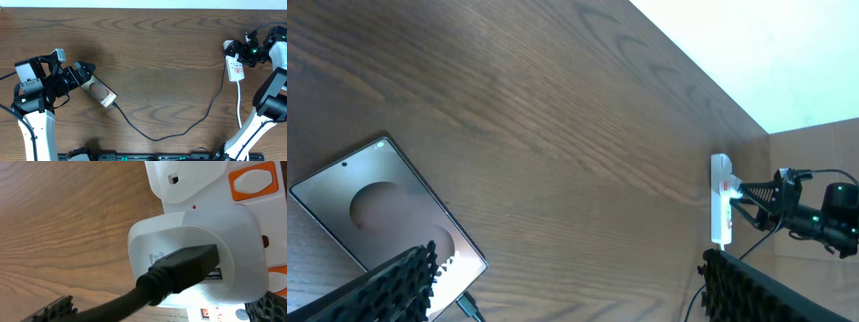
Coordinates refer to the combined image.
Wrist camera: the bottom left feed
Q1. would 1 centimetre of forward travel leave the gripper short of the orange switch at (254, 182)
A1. Yep.

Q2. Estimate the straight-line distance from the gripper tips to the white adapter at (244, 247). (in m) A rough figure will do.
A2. 0.06 metres.

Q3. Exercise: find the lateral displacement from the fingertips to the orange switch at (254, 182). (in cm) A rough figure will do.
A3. Right 5 centimetres.

